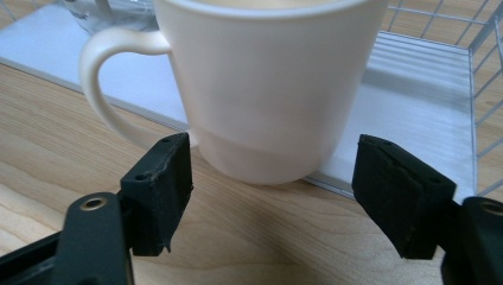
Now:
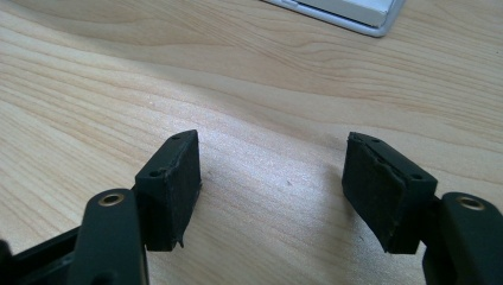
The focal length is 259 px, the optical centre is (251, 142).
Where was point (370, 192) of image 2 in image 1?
on the gripper
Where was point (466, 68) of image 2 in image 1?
out of view
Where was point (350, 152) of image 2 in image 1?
on the gripper
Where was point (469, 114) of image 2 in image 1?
out of view
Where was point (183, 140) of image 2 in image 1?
on the gripper
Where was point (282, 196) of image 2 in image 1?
out of view
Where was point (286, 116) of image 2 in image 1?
out of view
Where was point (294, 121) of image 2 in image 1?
out of view
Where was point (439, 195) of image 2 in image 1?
on the gripper
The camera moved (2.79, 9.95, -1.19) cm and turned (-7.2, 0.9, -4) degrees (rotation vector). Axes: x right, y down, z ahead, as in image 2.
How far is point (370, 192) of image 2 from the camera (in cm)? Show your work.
Same point in image 1: it moves with the camera, so can't triangulate
Estimated depth ≈ 7.7 cm
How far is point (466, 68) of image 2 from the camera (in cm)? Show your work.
Same point in image 1: out of view, so can't triangulate
Estimated depth ≈ 14.0 cm
